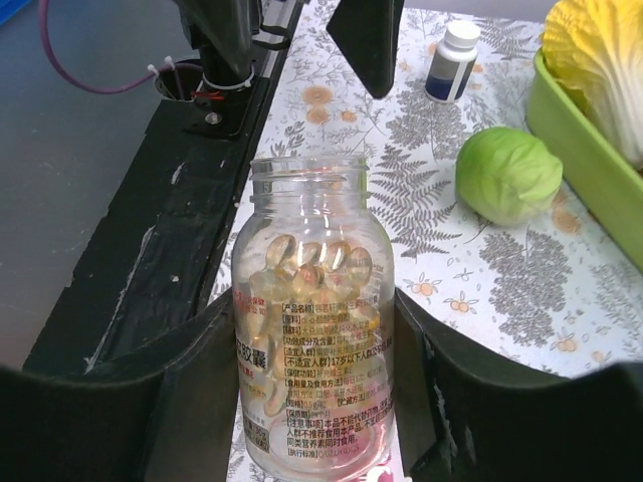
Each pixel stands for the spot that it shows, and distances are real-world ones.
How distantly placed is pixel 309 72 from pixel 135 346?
411 mm

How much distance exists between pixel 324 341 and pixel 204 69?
0.472 meters

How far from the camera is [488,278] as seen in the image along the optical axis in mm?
379

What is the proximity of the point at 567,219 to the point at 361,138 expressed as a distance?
0.805ft

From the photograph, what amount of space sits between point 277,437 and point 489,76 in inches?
23.16

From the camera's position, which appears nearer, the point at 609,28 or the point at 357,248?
the point at 357,248

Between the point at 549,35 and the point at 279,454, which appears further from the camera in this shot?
the point at 549,35

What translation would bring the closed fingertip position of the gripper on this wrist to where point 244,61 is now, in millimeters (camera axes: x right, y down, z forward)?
(-32, -98, 20)

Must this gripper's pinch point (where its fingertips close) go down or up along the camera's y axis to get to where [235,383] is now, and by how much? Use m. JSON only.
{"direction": "down", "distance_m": 0.024}

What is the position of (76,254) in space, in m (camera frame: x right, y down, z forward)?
(-0.236, 0.009, 0.377)

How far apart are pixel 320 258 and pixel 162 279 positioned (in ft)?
0.998

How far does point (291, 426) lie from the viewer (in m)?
0.108

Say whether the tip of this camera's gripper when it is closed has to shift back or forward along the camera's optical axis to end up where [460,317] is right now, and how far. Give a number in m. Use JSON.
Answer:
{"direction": "forward", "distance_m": 0.206}

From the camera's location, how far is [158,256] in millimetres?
379

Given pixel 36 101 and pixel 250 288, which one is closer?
pixel 250 288

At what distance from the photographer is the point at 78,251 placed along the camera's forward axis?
1.240 ft

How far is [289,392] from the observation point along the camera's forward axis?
4.20 inches

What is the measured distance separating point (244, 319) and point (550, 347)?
329 mm

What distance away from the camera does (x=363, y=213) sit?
0.376ft

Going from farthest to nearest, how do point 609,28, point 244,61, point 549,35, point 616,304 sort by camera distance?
point 549,35, point 609,28, point 616,304, point 244,61

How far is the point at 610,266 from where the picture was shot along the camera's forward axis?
0.391 m

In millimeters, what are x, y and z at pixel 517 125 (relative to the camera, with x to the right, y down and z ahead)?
(251, -154, 501)

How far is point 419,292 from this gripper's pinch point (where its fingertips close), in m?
0.238

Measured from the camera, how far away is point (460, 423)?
7.1cm

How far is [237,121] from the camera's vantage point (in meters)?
0.478

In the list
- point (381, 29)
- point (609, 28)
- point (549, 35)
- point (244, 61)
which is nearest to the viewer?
point (244, 61)

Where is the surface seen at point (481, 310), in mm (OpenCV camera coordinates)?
(146, 60, 360)
